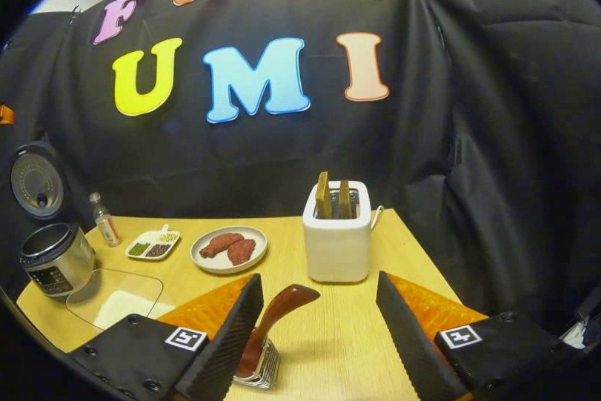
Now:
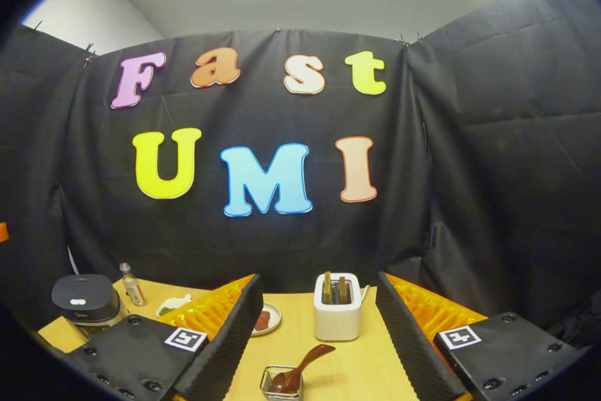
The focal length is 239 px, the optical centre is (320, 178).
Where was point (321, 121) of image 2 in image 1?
[319, 20]
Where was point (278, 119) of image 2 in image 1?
[268, 19]
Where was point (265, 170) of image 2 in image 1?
[253, 66]
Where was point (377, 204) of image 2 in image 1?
[390, 108]
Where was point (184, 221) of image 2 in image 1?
[164, 139]
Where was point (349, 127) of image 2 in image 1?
[352, 25]
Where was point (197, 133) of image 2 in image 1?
[177, 41]
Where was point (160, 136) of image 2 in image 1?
[139, 53]
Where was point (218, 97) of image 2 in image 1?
[202, 8]
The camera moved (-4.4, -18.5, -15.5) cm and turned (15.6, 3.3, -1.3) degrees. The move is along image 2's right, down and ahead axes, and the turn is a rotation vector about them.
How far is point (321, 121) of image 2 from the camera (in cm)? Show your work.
Same point in image 1: (319, 20)
Lens distortion: too large to triangulate
Depth by eye ≈ 101.1 cm
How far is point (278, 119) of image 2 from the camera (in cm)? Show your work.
Same point in image 1: (268, 19)
Lens distortion: too large to triangulate
Depth by eye ≈ 96.9 cm
